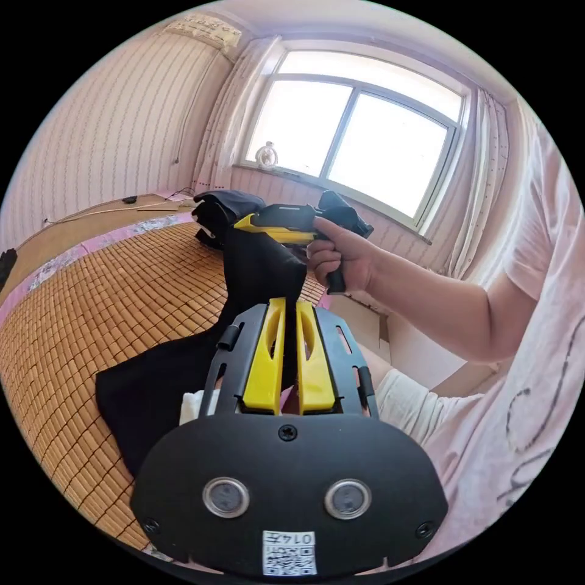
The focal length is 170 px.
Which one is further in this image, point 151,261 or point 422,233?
point 422,233

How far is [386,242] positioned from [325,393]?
73.07 inches

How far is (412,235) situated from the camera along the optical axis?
4.612 ft

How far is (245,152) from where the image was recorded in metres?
1.626

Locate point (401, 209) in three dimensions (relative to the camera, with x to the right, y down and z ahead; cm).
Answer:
(110.4, -92.2, 144.0)

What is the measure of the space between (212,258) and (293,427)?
74.5 centimetres

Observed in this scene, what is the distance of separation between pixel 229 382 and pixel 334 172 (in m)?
2.034

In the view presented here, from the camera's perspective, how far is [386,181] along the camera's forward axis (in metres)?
1.354

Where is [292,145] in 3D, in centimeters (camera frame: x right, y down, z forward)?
(-3.4, -171.4, 147.0)

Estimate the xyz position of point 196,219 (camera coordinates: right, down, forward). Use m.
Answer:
(-0.443, -0.354, 0.647)

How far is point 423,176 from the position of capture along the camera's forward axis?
1166 mm

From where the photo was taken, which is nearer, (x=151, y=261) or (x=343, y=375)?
(x=343, y=375)

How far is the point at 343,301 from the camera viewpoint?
189.4 cm

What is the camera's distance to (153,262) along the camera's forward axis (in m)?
0.528

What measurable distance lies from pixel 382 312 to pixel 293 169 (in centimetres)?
196.5

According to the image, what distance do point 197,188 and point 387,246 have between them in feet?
7.894

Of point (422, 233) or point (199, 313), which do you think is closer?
point (199, 313)

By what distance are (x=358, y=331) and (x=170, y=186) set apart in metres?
2.759

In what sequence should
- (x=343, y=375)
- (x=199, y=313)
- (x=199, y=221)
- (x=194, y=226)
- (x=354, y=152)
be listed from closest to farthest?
(x=343, y=375) → (x=199, y=313) → (x=199, y=221) → (x=194, y=226) → (x=354, y=152)

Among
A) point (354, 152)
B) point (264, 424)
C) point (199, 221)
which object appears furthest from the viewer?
point (354, 152)

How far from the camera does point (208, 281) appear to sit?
1.799 ft

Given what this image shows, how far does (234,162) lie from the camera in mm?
1641

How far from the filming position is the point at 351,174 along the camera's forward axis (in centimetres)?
145.2
